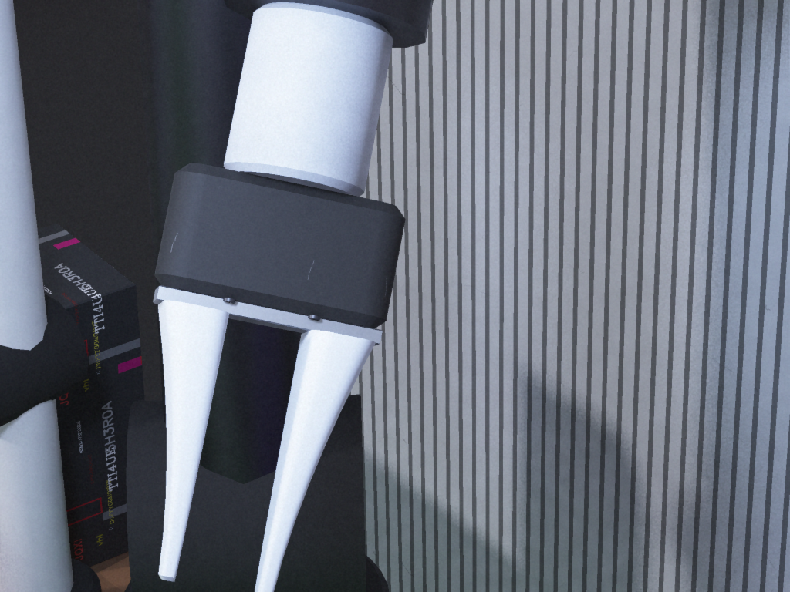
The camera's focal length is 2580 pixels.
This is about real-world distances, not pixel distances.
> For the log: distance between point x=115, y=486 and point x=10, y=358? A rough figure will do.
18 centimeters.
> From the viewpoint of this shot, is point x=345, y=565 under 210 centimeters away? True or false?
True.
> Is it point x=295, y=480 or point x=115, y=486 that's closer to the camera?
Point x=295, y=480.
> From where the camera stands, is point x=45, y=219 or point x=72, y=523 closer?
Point x=72, y=523.
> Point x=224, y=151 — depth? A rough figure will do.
121 centimeters.
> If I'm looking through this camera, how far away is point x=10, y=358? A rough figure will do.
127 centimeters.
